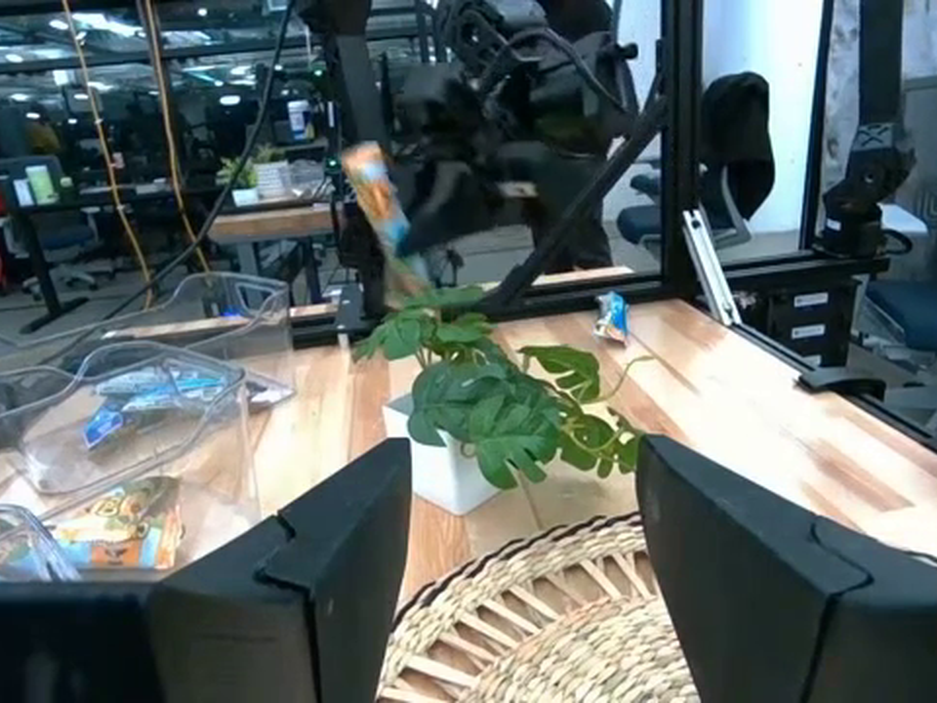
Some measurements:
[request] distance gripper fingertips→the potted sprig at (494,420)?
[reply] 0.223 metres.
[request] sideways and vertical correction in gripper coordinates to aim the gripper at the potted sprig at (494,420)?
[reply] Right: 0.001 metres / down: 0.089 metres.
